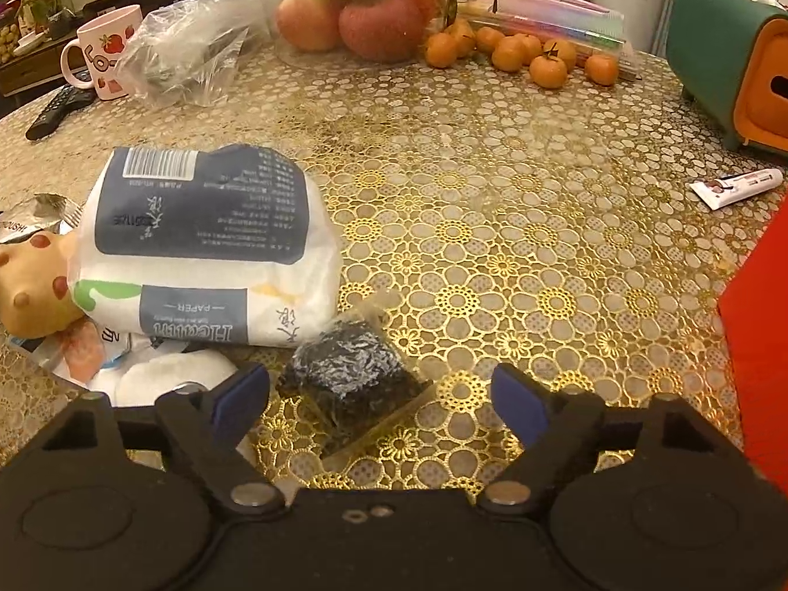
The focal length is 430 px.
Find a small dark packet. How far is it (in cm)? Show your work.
Position in the image: (351, 377)
Opposite edges: (318, 337), (378, 421)
Size in the image = sqrt((378 - 318)**2 + (421 - 337)**2) = 103 px
True size ~ 3.9 cm
Depth = focal length * true size / size in the image = 430 * 3.9 / 103 = 16.3 cm
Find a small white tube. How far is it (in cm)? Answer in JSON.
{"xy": [736, 184], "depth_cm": 24.3}
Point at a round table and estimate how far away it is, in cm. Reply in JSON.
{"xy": [507, 197], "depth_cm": 25.2}
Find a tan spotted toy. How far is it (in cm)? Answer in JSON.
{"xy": [31, 290], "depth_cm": 14.3}
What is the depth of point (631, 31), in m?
1.173
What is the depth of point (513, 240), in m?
0.228
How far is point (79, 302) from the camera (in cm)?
14.7
